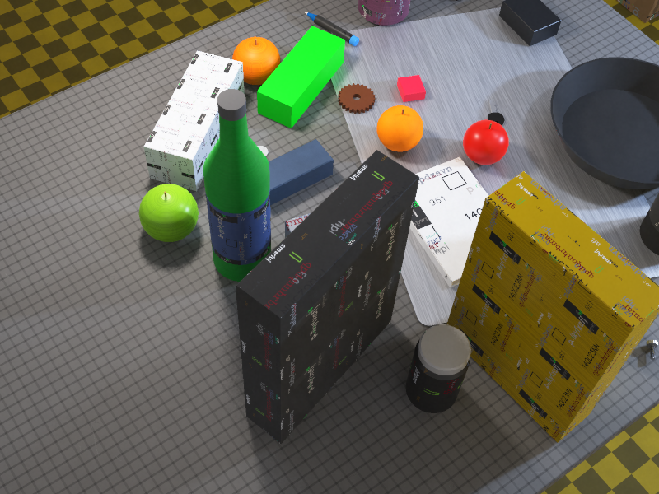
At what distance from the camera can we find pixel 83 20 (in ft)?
8.191

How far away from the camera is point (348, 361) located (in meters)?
1.093

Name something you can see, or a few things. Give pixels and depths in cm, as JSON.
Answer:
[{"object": "block", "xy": [301, 76], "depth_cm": 132.0}, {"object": "gear", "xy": [356, 104], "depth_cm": 134.7}]

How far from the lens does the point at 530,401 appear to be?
1.070 metres

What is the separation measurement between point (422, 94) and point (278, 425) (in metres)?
0.579

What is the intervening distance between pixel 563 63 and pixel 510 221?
0.609 meters

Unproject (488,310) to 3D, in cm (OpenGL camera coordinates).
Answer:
(18.0, -7.2, -103.4)

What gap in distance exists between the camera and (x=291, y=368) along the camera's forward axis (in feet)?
3.029

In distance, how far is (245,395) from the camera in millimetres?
1025

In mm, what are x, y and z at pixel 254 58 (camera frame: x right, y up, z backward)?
(-109, 274, -1322)

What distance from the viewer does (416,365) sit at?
102.4 cm

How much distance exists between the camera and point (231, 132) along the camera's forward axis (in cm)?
97.3

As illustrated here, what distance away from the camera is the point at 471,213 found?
1.234 m

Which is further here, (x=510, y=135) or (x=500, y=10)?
(x=500, y=10)

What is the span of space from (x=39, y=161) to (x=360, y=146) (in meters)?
0.451

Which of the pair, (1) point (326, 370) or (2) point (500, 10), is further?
(2) point (500, 10)

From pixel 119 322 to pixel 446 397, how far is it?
16.29 inches

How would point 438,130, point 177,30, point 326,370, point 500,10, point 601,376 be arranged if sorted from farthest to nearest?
point 177,30, point 500,10, point 438,130, point 326,370, point 601,376
